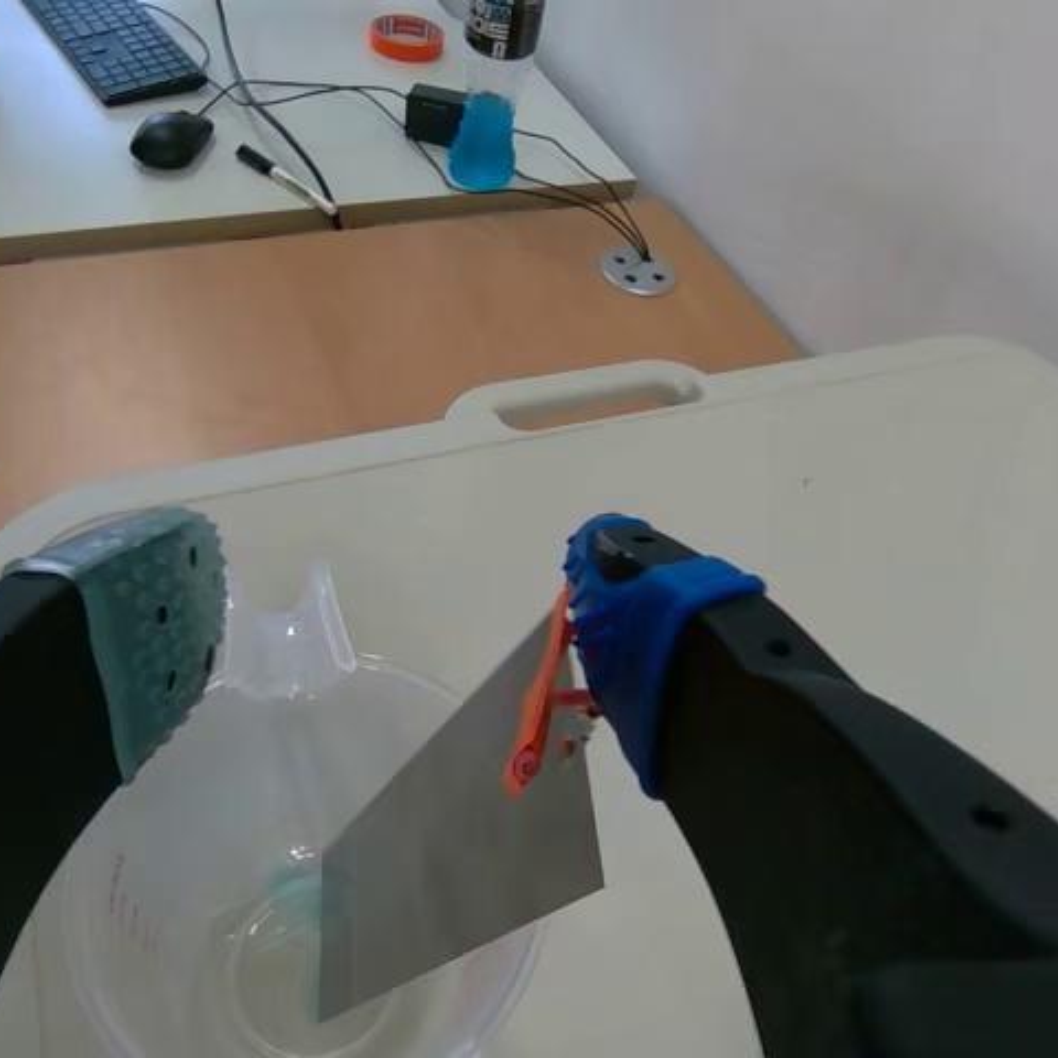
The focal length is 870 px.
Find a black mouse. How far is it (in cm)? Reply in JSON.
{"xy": [170, 137], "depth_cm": 81.6}
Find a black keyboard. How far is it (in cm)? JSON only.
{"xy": [113, 42], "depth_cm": 93.7}
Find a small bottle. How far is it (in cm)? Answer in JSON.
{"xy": [510, 60], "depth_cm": 77.9}
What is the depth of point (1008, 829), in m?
0.070
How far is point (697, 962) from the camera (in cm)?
24.9
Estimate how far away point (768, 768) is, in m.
0.092
